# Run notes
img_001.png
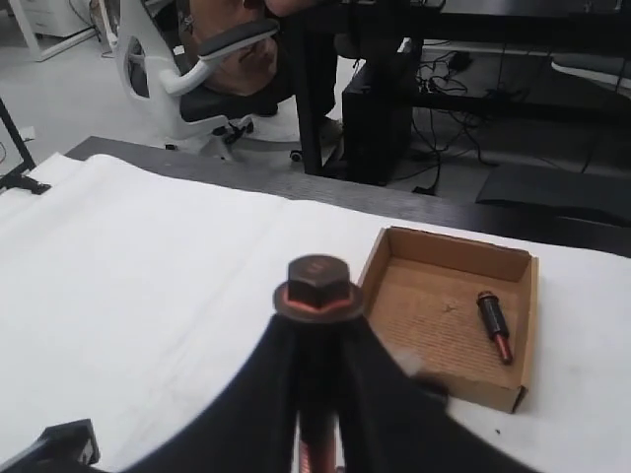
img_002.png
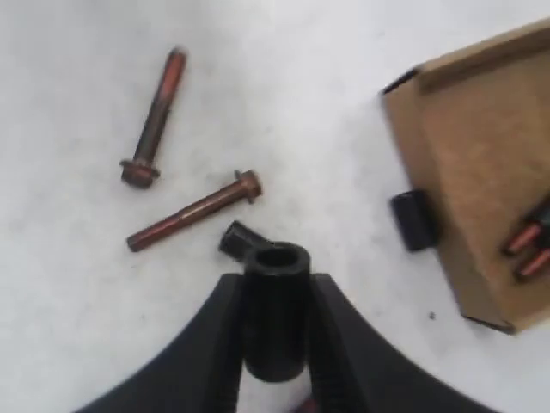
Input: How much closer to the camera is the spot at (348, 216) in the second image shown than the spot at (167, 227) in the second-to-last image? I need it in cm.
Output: 36.3 cm
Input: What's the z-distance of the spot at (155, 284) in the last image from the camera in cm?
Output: about 22.2 cm
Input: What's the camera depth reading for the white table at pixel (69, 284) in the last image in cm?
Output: about 21.3 cm
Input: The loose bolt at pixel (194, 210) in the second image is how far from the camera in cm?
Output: about 21.9 cm
